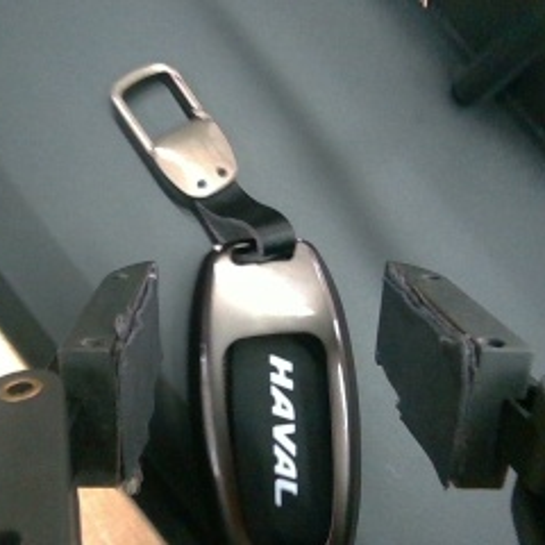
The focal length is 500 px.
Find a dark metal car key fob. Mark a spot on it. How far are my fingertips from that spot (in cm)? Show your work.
Where the fingertips would meet: pixel (267, 300), depth ≈ 11.2 cm
Dark metal car key fob: pixel (278, 375), depth ≈ 9.9 cm
Ahead = object depth - fingertip depth = 9.9 - 11.2 = -1.3 cm
Right of the fingertips ≈ 0.1 cm
Down from the fingertips ≈ 1.4 cm
Distance = √(ahead² + right² + down²) = √((-1.3)² + 0.1² + 1.4²) = 1.9 cm
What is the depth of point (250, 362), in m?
0.100
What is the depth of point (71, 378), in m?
0.069
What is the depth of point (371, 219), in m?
0.145
